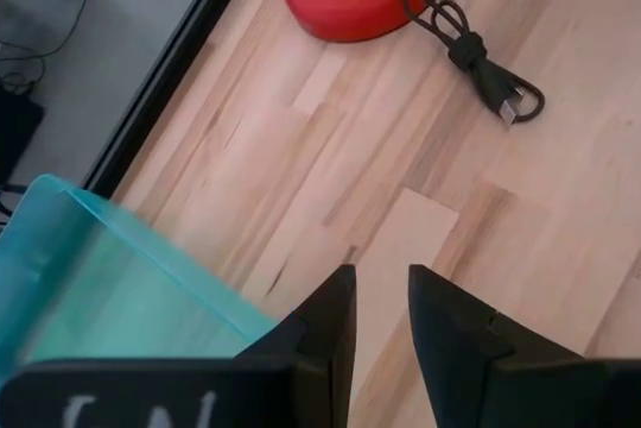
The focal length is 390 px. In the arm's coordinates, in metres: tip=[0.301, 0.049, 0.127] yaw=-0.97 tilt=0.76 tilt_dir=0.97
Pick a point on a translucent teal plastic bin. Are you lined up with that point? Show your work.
Translucent teal plastic bin: at (87, 290)
Spot straight below the gripper: (442, 321)
Gap right in the picture ≈ -0.311 m
Gap up in the picture ≈ 0.036 m
Picture right, in the arm's axes = (cos(yaw), sin(yaw)) = (cos(-0.97), sin(-0.97)) = (0.565, -0.825)
Picture up, in the arm's axes = (-sin(yaw), cos(yaw)) = (0.825, 0.565)
Move = gap right × picture right + gap up × picture up = -0.311 × (0.565, -0.825) + 0.036 × (0.825, 0.565) = (-0.146, 0.277) m
New position = tip + move = (0.301, 0.049) + (-0.146, 0.277) = (0.155, 0.326) m
Distance to move = √((-0.146)² + 0.277²) = 0.313 m
Lined up (within 0.02 m)? 0.313 ≥ 0.02, so no
